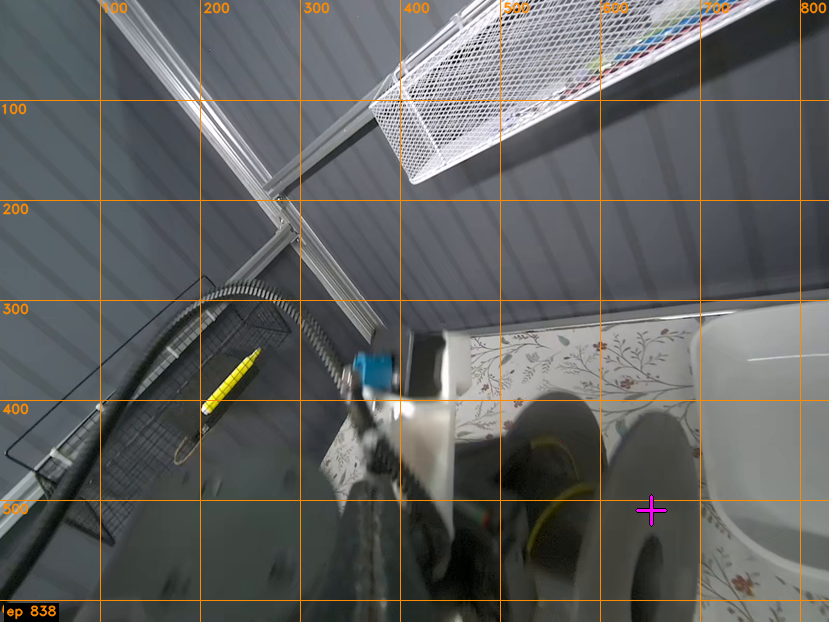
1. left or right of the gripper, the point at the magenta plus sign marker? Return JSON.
{"value": "right"}
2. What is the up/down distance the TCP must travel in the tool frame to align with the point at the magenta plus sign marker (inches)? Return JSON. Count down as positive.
{"down_in": 4.4}
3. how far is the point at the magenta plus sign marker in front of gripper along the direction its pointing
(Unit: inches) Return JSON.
{"value_in": 2.8}
